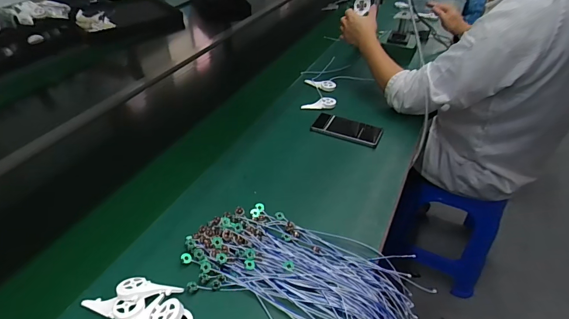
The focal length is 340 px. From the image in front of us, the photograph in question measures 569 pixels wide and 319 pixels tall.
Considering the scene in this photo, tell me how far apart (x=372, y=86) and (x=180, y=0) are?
126.5 centimetres

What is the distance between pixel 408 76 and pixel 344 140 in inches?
8.85

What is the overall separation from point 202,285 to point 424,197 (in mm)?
888

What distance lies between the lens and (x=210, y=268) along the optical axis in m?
0.542

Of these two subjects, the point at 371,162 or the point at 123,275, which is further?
the point at 371,162

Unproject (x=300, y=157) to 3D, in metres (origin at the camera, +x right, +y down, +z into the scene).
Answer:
(0.035, -0.004, 0.773)

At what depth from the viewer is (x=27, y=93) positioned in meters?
1.195

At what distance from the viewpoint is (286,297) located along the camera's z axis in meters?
0.508

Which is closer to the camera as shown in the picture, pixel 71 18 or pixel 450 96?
pixel 450 96

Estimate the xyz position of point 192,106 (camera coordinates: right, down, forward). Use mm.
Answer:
(-574, -329, 2125)

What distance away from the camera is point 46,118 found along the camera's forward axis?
50.30 inches

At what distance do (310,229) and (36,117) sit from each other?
1.183 meters

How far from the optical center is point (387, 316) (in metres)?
0.524

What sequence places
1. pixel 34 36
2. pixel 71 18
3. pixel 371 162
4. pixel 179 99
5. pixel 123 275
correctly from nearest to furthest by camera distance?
pixel 123 275 → pixel 371 162 → pixel 34 36 → pixel 71 18 → pixel 179 99

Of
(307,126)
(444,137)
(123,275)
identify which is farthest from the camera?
(444,137)

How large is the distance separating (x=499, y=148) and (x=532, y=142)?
7.1cm

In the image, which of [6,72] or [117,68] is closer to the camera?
[6,72]

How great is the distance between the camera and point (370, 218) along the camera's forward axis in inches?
25.77

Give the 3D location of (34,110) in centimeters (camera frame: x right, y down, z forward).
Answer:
(-91.8, -18.0, 123.2)

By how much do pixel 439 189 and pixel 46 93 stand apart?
1.430m

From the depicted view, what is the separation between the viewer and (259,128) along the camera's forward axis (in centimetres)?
86.4

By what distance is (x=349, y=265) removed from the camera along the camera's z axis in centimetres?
55.5

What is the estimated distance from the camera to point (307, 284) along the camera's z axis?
521mm
